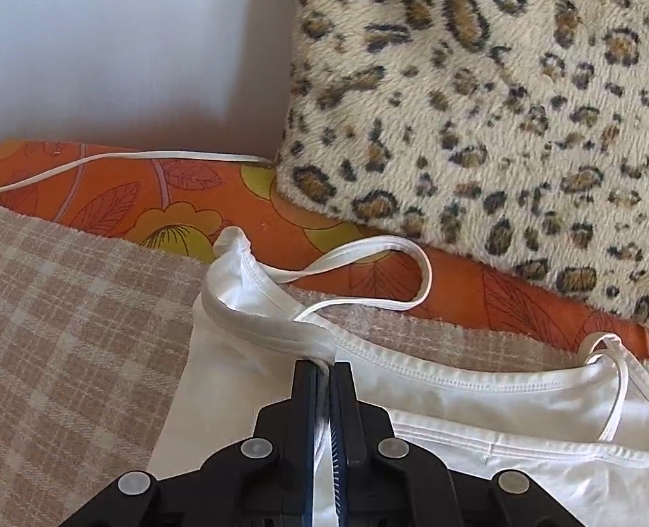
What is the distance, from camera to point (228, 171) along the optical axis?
0.25 m

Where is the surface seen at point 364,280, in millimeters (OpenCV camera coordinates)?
(21, 9, 209)

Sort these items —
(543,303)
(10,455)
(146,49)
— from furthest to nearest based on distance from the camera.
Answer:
(146,49) > (543,303) > (10,455)

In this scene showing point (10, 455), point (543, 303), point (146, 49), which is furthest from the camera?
point (146, 49)

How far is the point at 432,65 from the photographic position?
169mm

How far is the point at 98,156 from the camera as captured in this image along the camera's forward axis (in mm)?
258

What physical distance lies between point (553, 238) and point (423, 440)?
0.13 m

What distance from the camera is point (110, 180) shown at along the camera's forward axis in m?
0.25

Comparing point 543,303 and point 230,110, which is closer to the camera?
point 543,303

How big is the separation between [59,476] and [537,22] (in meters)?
0.31

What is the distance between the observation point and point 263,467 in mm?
71

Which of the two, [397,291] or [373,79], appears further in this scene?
[397,291]

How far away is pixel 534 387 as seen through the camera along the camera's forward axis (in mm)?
164

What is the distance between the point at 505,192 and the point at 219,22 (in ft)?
0.79

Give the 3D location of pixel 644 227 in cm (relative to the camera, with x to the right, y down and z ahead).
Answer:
(18.4, -2.1, 17.1)

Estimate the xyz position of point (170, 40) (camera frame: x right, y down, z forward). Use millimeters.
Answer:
(-129, -189, 276)

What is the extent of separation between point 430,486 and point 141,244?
20.8cm

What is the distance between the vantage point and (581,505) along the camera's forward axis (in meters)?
0.13

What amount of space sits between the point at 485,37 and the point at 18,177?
1.145ft

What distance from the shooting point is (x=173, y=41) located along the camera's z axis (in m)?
0.28

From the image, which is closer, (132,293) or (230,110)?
(132,293)

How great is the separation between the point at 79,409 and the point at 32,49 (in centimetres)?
39.5

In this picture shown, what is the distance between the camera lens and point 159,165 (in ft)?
0.84
